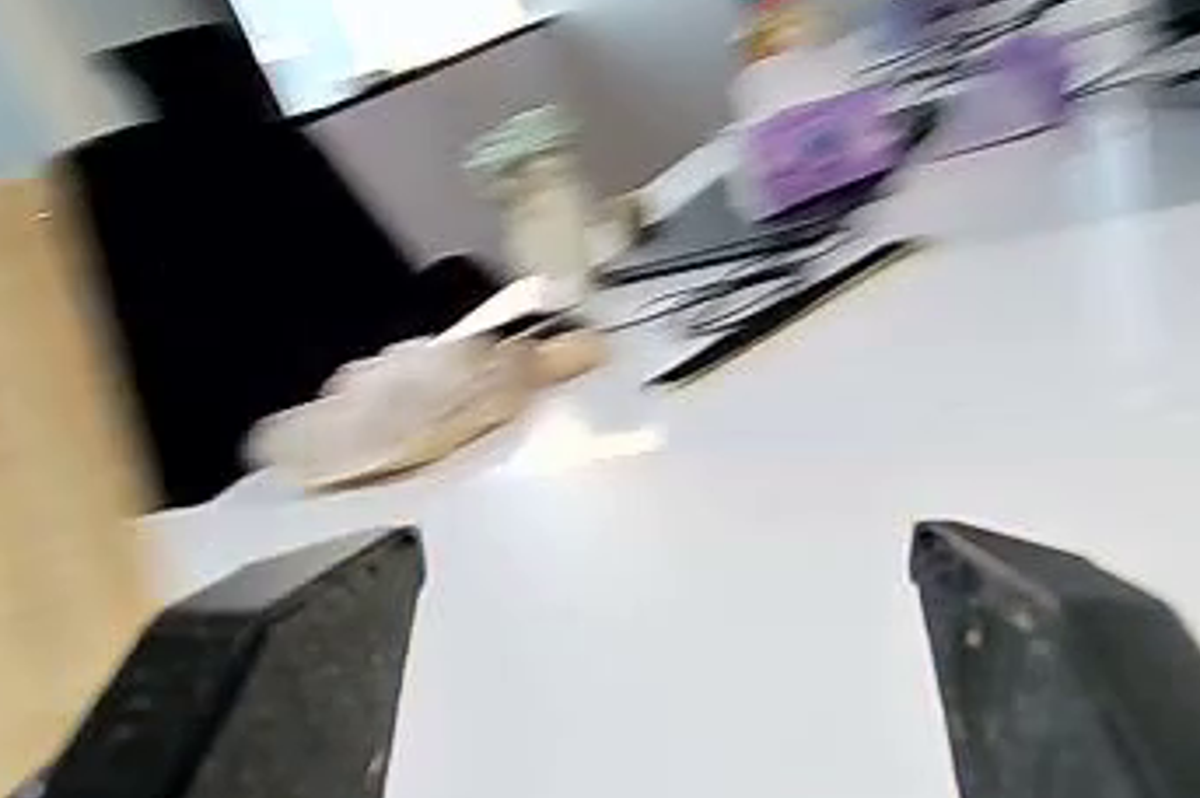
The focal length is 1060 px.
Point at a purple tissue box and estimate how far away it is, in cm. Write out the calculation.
Pixel: (820, 148)
Edges: (742, 176), (890, 121)
Apparent size = √((890 − 742)² + (176 − 121)²) = 158 px
Actual size ≈ 12.3 cm
Distance = focal length × actual size ÷ apparent size = 1060 × 12.3 ÷ 158 = 82.5 cm
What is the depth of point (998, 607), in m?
0.08
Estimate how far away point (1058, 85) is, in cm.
86.3
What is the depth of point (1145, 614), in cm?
7.2
